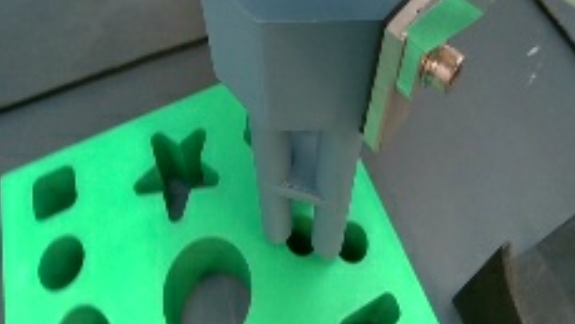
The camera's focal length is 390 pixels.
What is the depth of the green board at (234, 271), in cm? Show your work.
Real size ~ 25.1 cm
Opposite edges: (6, 271), (410, 271)
Size in pixels = 410 - 6 = 404 px
Distance from the camera = focal length * real size / size in pixels = 390 * 25.1 / 404 = 24.2 cm
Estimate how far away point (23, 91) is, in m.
0.35
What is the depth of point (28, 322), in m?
0.23
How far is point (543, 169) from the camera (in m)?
0.34
